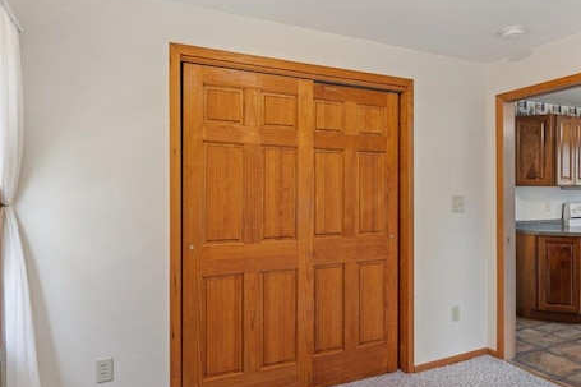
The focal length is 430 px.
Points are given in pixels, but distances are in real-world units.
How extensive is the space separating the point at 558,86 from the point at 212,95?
2286 mm

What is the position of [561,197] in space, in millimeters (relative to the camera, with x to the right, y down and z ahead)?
(3230, 46, 4990)

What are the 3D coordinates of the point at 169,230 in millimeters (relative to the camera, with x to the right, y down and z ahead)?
(-654, 201, 2342)

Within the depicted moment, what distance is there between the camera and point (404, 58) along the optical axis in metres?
3.02

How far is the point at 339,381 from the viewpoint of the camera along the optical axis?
9.36 feet

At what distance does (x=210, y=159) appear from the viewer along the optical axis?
8.13 ft

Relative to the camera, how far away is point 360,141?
9.60 feet

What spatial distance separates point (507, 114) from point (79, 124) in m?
2.96

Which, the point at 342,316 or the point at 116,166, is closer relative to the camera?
the point at 116,166

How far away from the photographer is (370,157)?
2.97 meters

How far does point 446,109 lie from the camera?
10.4 feet

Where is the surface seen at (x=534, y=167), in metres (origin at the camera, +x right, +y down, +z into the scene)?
(2.61, -0.27, 4.49)

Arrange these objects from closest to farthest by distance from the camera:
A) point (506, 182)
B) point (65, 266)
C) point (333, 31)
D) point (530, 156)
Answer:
point (65, 266) → point (333, 31) → point (506, 182) → point (530, 156)

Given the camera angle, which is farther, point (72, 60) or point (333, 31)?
point (333, 31)

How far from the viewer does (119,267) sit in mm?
2234

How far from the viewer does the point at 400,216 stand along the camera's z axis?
3079mm

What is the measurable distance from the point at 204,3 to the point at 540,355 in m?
3.54

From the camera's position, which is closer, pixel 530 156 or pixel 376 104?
pixel 376 104

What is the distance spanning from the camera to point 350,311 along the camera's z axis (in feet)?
9.54

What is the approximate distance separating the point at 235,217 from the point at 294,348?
913mm

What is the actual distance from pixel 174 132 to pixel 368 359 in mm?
1992

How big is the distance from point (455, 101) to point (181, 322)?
2.47 meters

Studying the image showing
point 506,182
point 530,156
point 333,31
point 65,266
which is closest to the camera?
point 65,266
